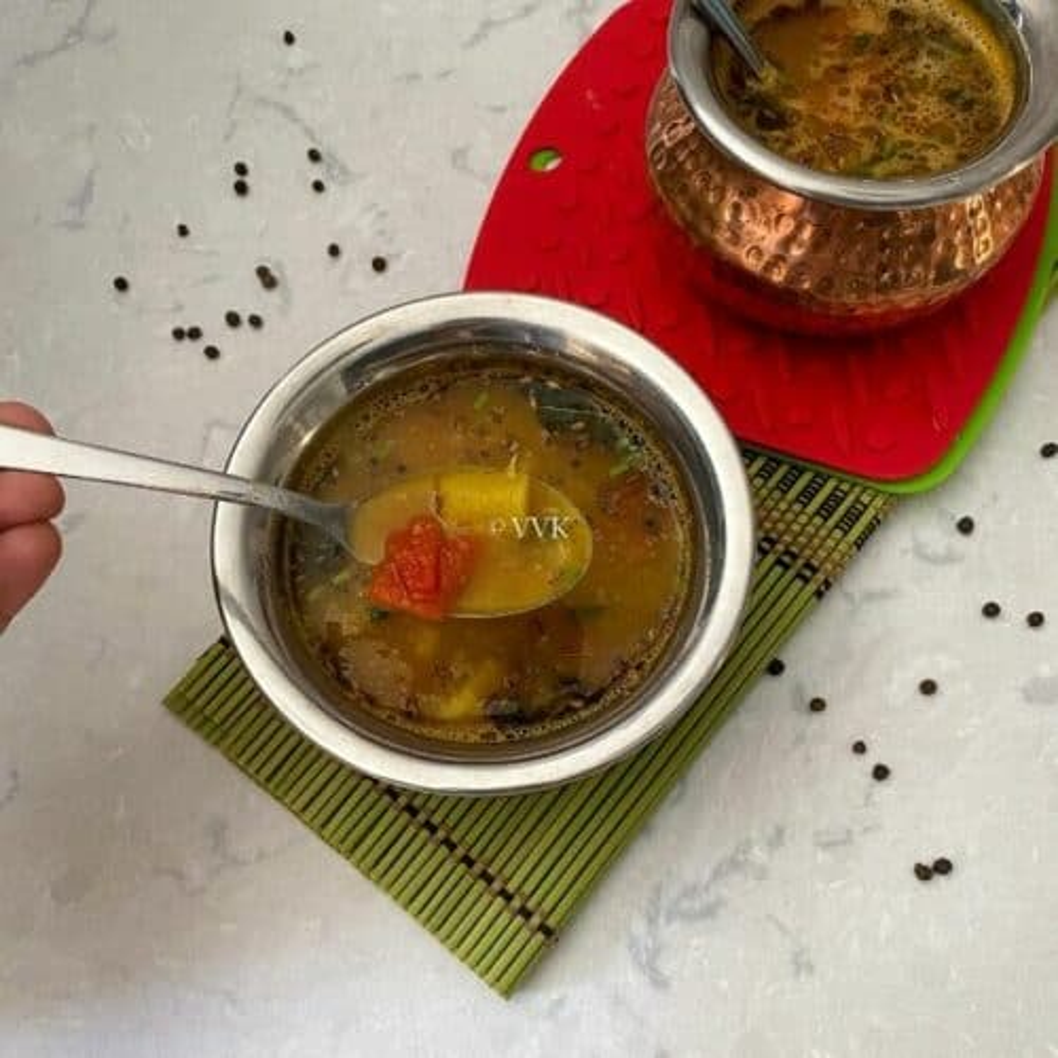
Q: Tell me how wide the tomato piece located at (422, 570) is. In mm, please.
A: 24mm
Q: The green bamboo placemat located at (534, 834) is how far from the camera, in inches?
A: 21.1in
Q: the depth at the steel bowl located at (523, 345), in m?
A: 0.531m
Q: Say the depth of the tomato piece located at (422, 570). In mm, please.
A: 511mm
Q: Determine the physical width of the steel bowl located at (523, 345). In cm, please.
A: 13.6cm
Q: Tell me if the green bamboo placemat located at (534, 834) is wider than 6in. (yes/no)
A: no
